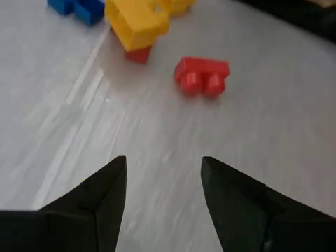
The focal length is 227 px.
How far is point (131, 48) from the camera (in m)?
0.259
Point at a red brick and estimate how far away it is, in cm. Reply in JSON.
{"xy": [202, 73], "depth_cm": 27.9}
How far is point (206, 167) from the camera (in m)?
0.097
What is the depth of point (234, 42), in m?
0.366
